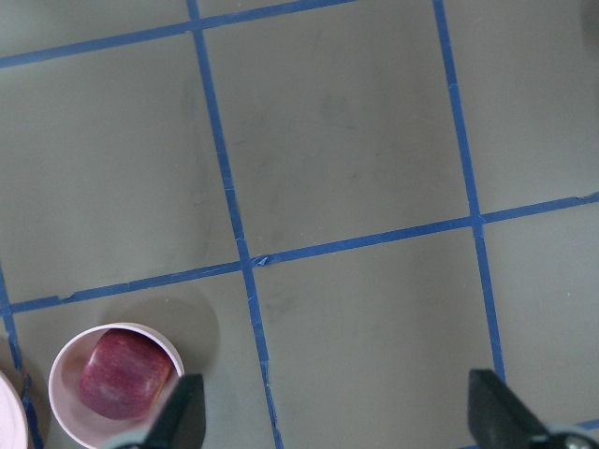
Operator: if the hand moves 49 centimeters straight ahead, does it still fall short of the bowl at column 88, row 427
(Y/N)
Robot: N.
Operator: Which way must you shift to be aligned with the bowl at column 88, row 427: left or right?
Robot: Left, judging by the image.
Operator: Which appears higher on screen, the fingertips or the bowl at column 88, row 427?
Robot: The fingertips are higher in the 2D image.
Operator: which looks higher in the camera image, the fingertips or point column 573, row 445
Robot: In the camera image, the fingertips appear higher than point column 573, row 445.
